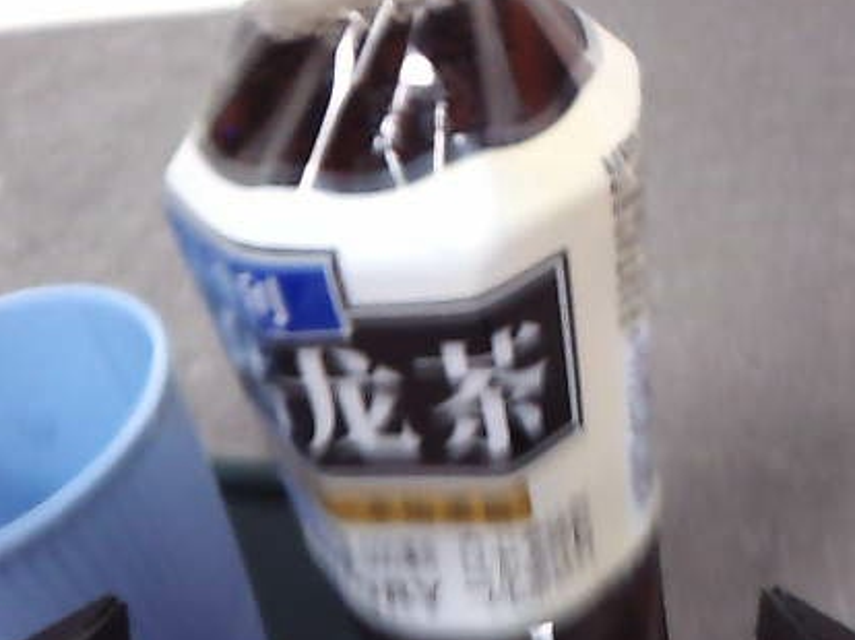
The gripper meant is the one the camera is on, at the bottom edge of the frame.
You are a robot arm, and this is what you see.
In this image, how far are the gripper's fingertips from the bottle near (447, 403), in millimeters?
Close to 35mm.
